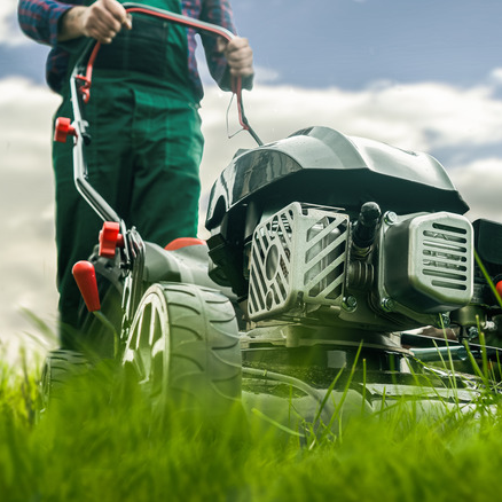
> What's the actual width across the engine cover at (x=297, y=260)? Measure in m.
0.12 metres or so.
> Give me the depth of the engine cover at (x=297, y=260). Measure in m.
1.24 metres or so.
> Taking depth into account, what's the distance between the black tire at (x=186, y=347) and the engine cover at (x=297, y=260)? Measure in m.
They're about 0.18 metres apart.
